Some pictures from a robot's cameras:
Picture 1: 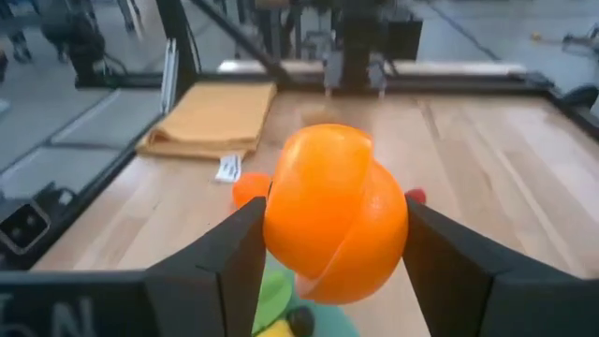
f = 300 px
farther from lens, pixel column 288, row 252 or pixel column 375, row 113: pixel column 375, row 113
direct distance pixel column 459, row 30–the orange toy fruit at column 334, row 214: 449.0 cm
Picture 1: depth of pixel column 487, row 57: 295.3 cm
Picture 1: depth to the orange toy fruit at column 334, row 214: 8.3 cm
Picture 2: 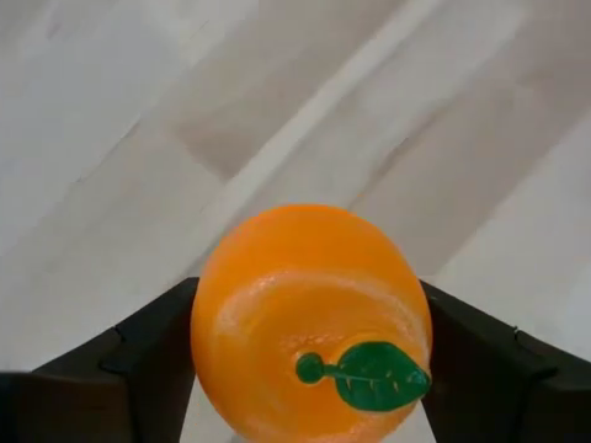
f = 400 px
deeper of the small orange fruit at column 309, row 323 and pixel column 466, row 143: pixel column 466, row 143
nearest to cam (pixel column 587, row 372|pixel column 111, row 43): pixel column 587, row 372
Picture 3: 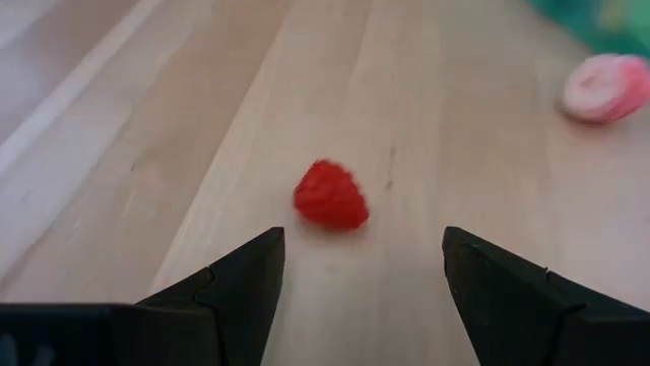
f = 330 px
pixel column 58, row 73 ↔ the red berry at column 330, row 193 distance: 16.1 cm
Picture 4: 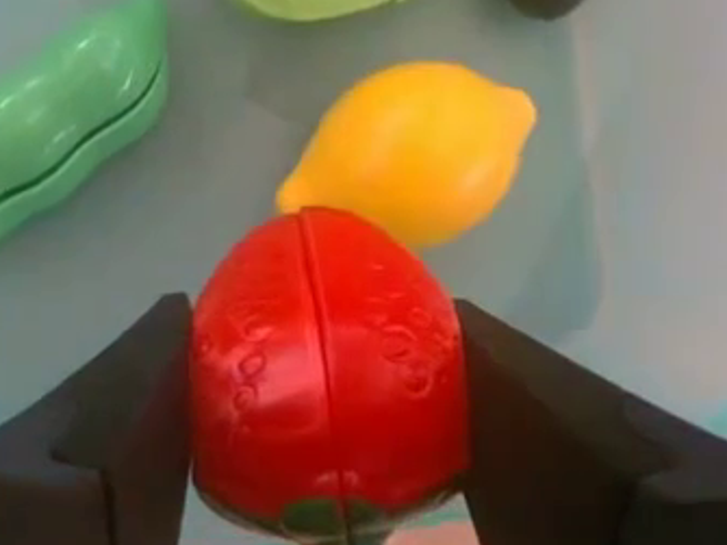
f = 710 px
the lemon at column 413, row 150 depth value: 15.4 cm
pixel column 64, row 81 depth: 14.8 cm
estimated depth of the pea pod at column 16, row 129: 14.4 cm
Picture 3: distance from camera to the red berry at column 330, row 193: 11.6 cm
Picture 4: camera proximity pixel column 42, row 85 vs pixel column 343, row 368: pixel column 343, row 368
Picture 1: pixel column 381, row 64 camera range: 62.0 cm
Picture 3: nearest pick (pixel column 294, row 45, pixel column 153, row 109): pixel column 153, row 109
